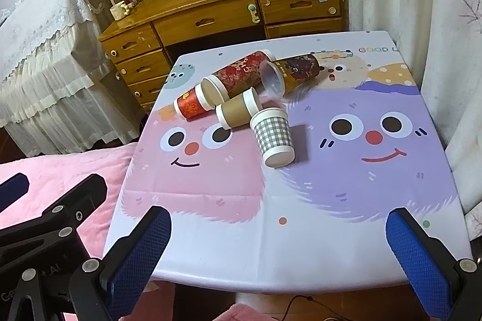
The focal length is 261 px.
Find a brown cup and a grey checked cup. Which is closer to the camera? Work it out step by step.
Brown cup: pixel (238, 112), depth ≈ 56.9 cm
Grey checked cup: pixel (274, 138), depth ≈ 49.3 cm
Compare the depths: 49.3 < 56.9
Answer: grey checked cup
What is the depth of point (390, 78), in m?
0.64
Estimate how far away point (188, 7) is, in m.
1.09
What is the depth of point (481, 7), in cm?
30.2
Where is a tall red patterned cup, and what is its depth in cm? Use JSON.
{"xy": [240, 74], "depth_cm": 62.7}
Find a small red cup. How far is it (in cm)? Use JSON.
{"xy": [192, 106], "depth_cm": 62.3}
